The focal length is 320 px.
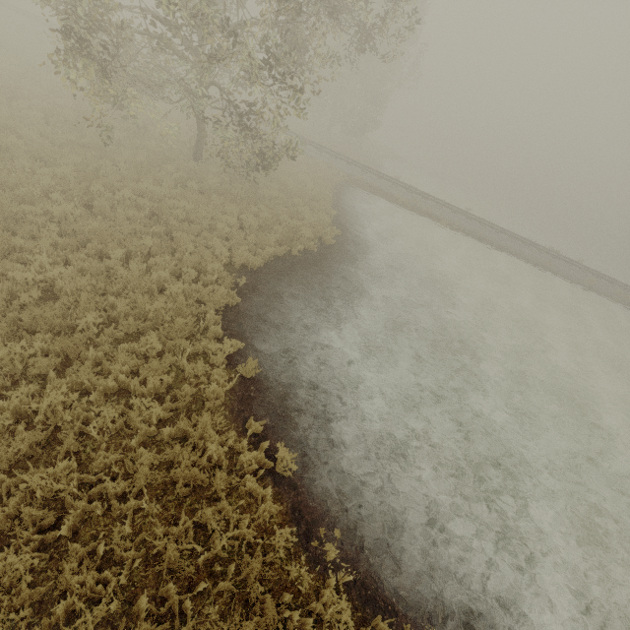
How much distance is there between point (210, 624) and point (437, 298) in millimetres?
13616

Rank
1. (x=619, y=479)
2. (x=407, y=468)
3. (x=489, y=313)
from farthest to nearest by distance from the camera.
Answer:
(x=489, y=313) → (x=619, y=479) → (x=407, y=468)

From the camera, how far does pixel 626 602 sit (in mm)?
6695

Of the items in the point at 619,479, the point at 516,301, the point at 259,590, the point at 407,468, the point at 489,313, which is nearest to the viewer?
the point at 259,590

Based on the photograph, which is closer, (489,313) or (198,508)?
(198,508)

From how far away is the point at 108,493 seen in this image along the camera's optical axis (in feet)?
14.8

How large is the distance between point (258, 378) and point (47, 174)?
32.3 feet

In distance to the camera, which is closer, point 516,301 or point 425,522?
point 425,522

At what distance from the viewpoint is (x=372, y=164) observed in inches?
1268

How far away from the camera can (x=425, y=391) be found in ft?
30.9

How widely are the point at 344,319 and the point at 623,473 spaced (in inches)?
398

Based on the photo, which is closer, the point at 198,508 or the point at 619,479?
the point at 198,508

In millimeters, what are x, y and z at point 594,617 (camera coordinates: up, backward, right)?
(-5927, -6168, 5464)

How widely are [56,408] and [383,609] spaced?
5978mm

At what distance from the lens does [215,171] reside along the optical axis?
596 inches

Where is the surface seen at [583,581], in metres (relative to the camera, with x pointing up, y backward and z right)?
(-5.65, -6.69, 5.69)

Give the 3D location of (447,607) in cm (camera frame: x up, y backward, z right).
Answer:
(-488, -525, 221)

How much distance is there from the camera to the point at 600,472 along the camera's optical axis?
9672mm

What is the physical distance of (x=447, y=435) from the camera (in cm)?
839

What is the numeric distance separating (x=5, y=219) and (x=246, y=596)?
10.1m

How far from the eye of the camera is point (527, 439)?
9.52m

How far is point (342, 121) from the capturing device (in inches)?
1294
